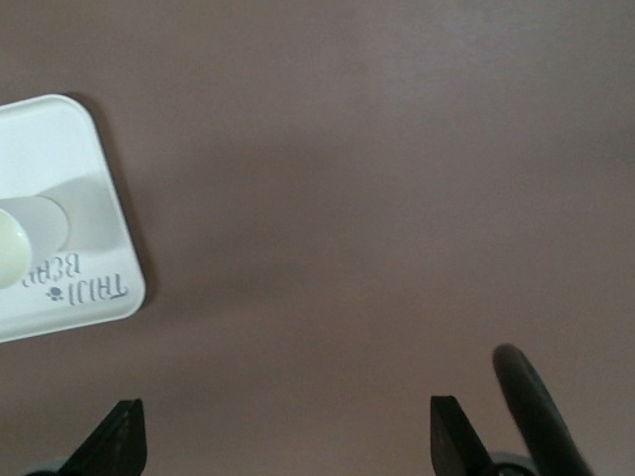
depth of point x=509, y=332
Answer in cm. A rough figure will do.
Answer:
49
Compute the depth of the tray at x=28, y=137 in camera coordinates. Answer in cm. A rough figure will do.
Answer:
45
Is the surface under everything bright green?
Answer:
No, it's brown.
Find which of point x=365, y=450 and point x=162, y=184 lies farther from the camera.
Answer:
point x=365, y=450
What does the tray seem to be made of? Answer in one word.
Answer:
Plastic
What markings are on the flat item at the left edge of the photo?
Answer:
It has grey lettering and a small paw print, which appear upside down.
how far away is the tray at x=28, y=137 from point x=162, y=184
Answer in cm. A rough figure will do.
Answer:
13
